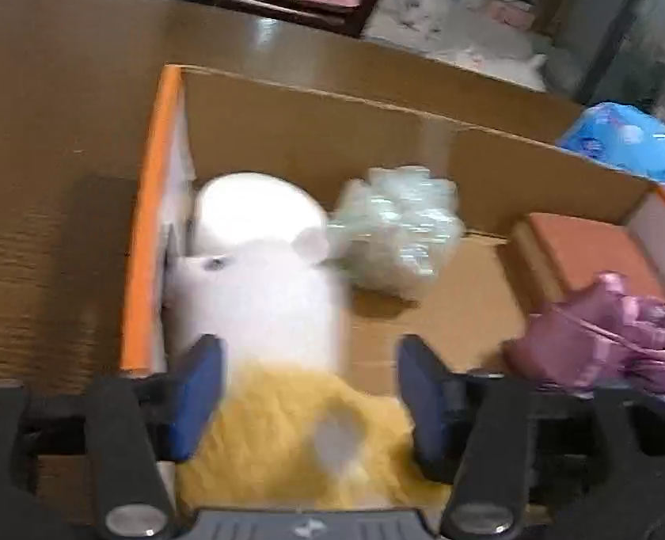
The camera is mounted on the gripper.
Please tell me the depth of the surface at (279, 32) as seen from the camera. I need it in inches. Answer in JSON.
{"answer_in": 18.7}
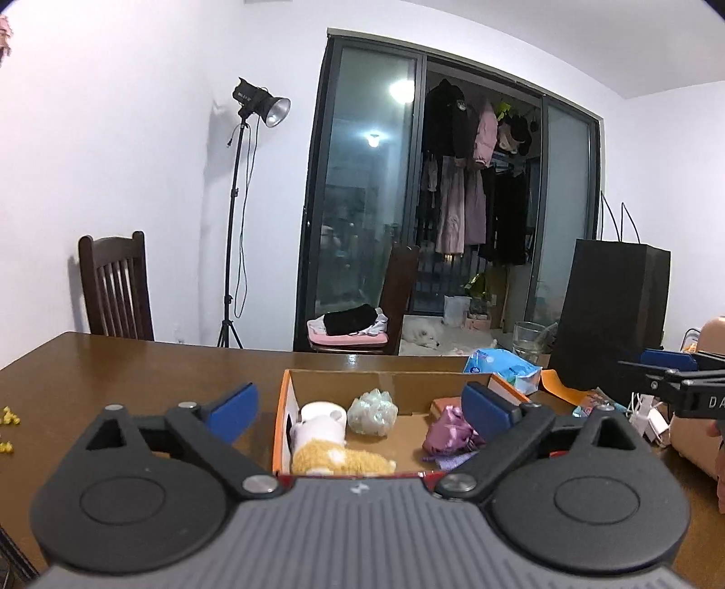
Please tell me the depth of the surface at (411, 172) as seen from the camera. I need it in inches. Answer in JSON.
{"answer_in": 78.6}
